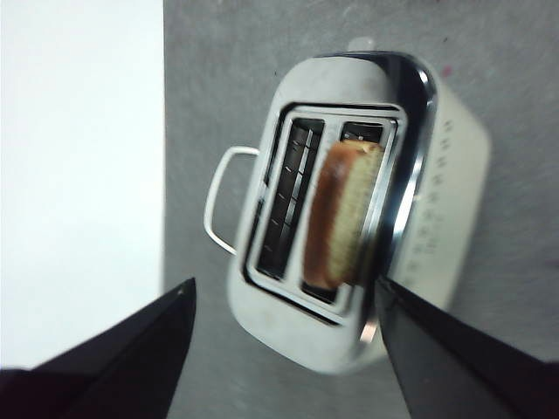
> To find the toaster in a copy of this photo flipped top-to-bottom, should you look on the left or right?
right
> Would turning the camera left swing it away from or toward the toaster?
away from
